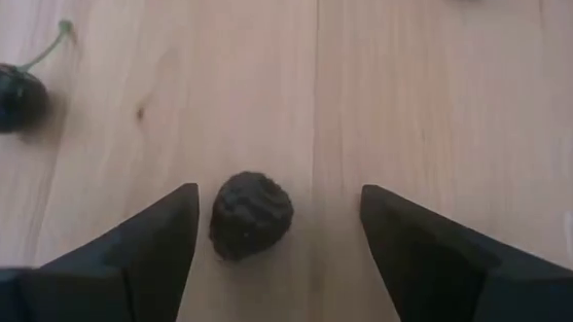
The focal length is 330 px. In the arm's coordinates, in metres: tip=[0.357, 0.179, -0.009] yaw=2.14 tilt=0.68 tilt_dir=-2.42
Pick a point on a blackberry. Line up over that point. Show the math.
Blackberry: at (250, 214)
Spot straight below the gripper: (285, 204)
Gap right in the image ≈ -0.010 m
Gap up in the image ≈ -0.004 m
Image right, in the arm's axes = (cos(yaw), sin(yaw)) = (cos(2.14), sin(2.14)) = (-0.539, 0.842)
Image up, in the arm's axes = (-sin(yaw), cos(yaw)) = (-0.842, -0.539)
Move = gap right * image right + gap up * image up = -0.010 * (-0.539, 0.842) + (-0.004) * (-0.842, -0.539) = (0.009, -0.006) m
Target = tip + move = (0.357, 0.179) + (0.009, -0.006) = (0.366, 0.173) m
Length of the move = sqrt(0.009^2 + (-0.006)^2) = 0.011 m
Lined up to begin with (within 0.02 m)? 0.011 < 0.02, so yes
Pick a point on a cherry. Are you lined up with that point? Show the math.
Cherry: at (3, 96)
Spot straight below the gripper: (285, 204)
Gap right in the image ≈ -0.092 m
Gap up in the image ≈ 0.034 m
Image right, in the arm's axes = (cos(yaw), sin(yaw)) = (cos(2.14), sin(2.14)) = (-0.539, 0.842)
Image up, in the arm's axes = (-sin(yaw), cos(yaw)) = (-0.842, -0.539)
Move = gap right * image right + gap up * image up = -0.092 * (-0.539, 0.842) + 0.034 * (-0.842, -0.539) = (0.021, -0.096) m
Target = tip + move = (0.357, 0.179) + (0.021, -0.096) = (0.378, 0.083) m
Length of the move = sqrt(0.021^2 + (-0.096)^2) = 0.098 m
Lined up (within 0.02 m)? 0.098 >= 0.02, so no
